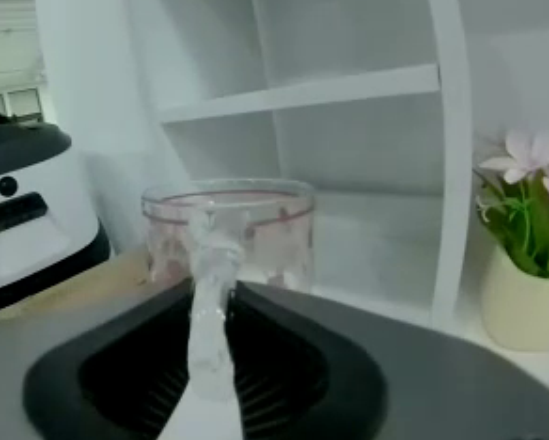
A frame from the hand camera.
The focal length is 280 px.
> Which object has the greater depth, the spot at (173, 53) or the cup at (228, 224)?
the spot at (173, 53)
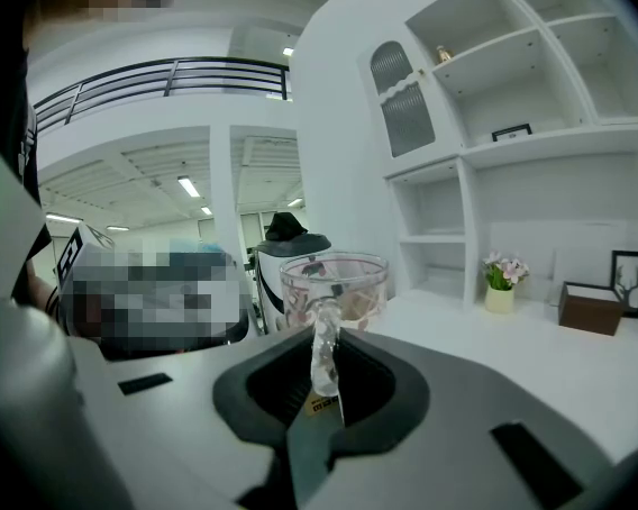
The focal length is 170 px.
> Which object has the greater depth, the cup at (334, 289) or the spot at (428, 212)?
the spot at (428, 212)
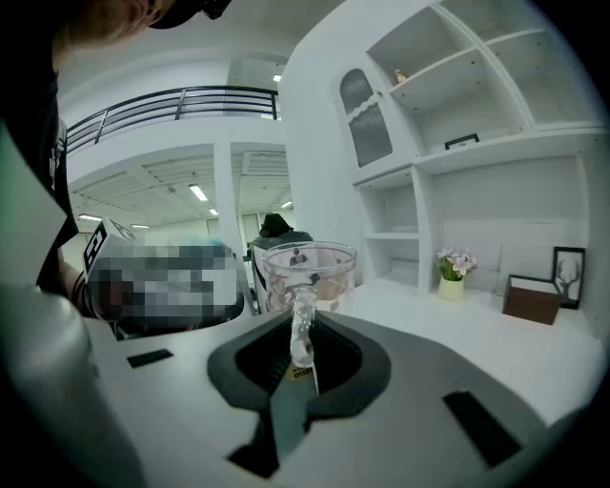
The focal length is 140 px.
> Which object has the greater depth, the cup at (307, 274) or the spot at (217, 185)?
the spot at (217, 185)
